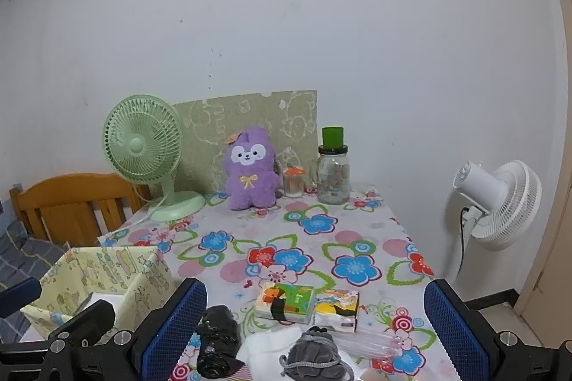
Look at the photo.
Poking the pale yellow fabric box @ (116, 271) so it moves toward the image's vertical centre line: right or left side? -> left
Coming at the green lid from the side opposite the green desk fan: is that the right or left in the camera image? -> right
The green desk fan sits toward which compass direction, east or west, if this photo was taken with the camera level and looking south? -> east
